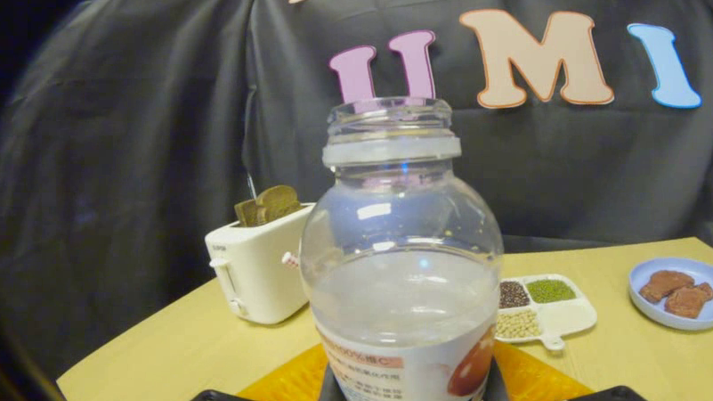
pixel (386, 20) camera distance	66.5 cm.
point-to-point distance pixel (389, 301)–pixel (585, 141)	66.6 cm.
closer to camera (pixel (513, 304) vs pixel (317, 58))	Pixel (513, 304).
